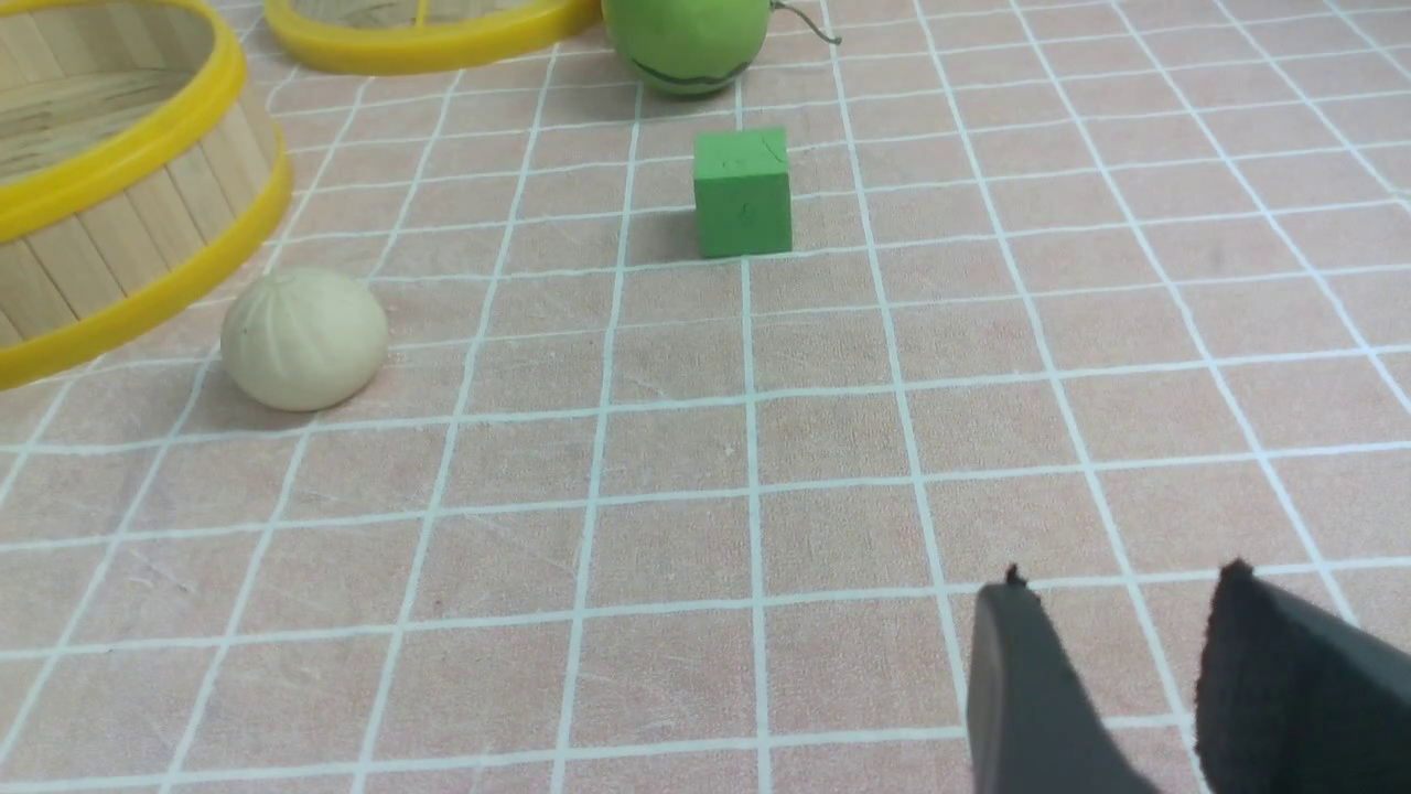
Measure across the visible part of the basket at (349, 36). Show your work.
Physical span ≈ 15.8 cm
Edge pixels: (276, 38), (566, 38)
Span in pixels = 566 - 276 = 290 px
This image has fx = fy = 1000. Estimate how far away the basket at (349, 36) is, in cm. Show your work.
Depth = focal length · physical span / span in pixels = 1000 · 15.8 / 290 = 54.5 cm
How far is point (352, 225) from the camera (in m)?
0.423
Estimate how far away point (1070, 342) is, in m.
0.328
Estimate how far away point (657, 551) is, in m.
0.282
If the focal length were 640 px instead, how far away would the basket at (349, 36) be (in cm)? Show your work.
Depth = focal length · physical span / span in pixels = 640 · 15.8 / 290 = 34.9 cm
